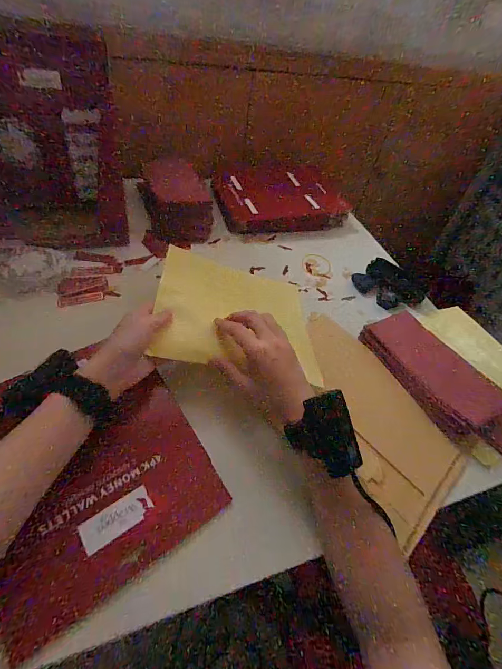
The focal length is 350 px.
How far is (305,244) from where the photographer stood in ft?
2.165

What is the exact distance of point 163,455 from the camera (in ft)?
1.200

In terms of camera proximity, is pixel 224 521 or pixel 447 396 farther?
pixel 447 396

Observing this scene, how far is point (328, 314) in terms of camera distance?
54.7 centimetres

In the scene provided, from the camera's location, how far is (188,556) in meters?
0.330

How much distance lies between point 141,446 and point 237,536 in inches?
4.94

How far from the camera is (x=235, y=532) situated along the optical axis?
0.344 meters

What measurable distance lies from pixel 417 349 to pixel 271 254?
0.292 meters

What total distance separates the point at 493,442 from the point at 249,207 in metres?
0.539

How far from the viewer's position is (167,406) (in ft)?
1.247

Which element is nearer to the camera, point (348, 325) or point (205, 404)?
point (205, 404)

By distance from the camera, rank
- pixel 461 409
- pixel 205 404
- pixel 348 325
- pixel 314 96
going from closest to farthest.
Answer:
pixel 205 404 → pixel 461 409 → pixel 348 325 → pixel 314 96

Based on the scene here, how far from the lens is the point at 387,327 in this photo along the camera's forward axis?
0.530 metres

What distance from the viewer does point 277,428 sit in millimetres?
376

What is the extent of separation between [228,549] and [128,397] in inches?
6.76

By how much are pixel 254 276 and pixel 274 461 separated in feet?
1.019

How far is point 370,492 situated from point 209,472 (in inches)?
6.87

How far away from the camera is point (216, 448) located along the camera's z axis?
37.7 cm

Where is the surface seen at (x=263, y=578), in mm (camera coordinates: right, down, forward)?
(11, 213, 325)

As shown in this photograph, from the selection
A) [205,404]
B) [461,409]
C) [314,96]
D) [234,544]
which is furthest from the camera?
[314,96]

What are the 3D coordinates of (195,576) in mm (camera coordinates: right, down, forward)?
(-48, 209, 321)

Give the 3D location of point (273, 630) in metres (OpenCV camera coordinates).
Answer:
(0.019, 0.240, 0.306)
